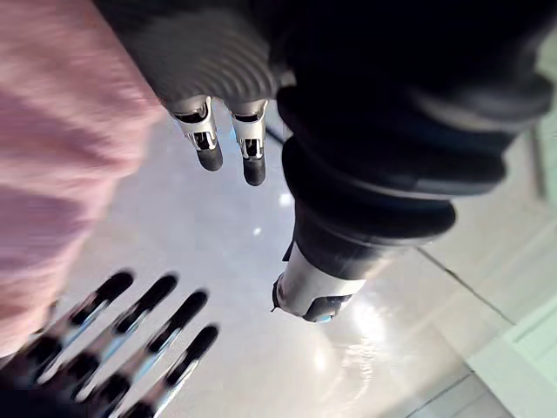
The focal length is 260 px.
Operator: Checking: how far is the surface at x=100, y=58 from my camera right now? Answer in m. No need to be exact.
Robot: About 0.09 m from the camera.
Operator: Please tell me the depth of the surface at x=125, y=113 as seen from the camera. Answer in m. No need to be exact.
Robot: That's 0.10 m.
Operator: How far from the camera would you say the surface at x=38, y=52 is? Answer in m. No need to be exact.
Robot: I'd estimate 0.08 m.
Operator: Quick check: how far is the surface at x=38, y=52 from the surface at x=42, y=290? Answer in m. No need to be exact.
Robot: I get 0.12 m.
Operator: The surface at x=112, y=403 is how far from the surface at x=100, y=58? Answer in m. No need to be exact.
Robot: I'd say 0.15 m.
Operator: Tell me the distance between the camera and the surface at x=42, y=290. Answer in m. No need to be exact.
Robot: I'd estimate 0.14 m.
